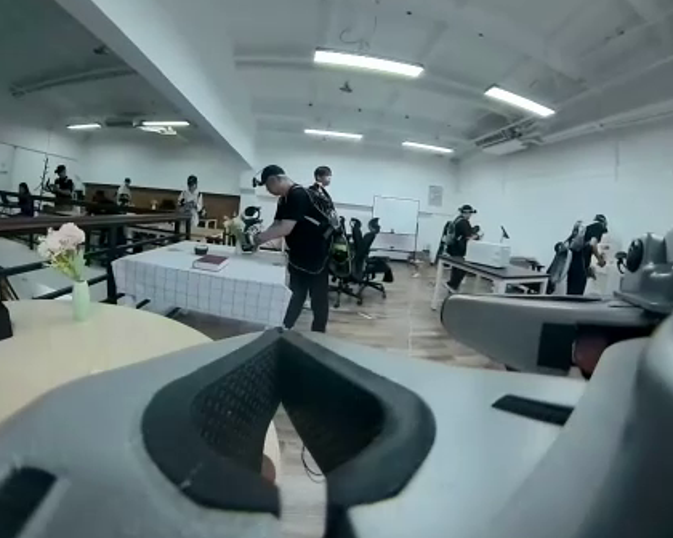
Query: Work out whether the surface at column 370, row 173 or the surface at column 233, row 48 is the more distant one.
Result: the surface at column 370, row 173
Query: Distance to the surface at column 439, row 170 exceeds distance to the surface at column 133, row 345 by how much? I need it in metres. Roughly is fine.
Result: approximately 5.2 meters
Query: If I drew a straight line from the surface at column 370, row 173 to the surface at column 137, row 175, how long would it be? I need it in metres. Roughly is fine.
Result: approximately 5.6 meters
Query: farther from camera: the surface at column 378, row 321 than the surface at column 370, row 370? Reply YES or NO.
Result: YES
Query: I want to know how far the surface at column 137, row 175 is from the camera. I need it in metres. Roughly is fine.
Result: approximately 4.1 meters
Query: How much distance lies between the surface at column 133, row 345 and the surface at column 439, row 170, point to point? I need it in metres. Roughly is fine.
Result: approximately 6.6 meters
